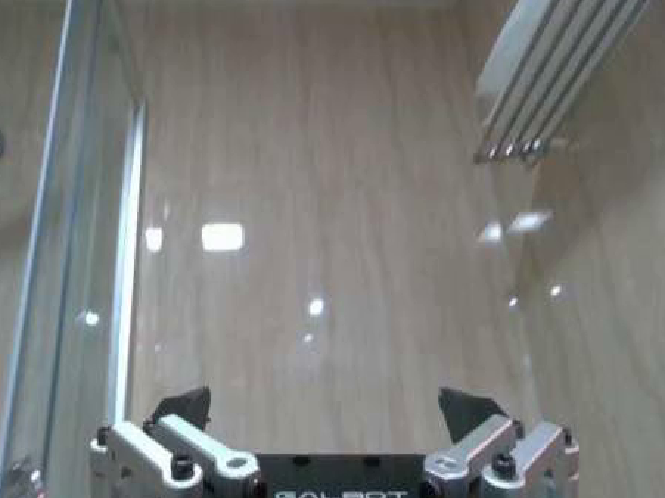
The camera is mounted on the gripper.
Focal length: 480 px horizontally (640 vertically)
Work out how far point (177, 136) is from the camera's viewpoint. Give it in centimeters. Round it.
~146 centimeters.
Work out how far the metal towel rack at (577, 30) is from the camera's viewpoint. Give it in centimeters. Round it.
~96 centimeters.
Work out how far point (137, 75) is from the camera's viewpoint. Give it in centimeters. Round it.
~137 centimeters.
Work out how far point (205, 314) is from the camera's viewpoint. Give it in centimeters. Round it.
~130 centimeters.
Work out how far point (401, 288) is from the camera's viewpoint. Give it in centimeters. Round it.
~143 centimeters.
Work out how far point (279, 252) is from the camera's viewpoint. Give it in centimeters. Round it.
~139 centimeters.
